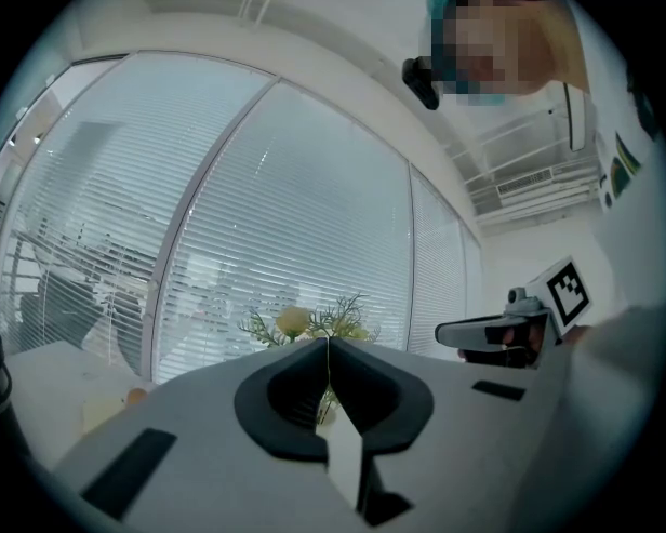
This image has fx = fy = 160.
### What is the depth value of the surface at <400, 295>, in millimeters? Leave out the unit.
825

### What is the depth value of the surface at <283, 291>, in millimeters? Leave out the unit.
529

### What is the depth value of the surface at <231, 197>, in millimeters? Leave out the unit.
461

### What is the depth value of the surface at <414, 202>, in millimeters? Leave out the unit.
1033

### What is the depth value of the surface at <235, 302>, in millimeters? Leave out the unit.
444

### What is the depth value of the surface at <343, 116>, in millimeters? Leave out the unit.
800

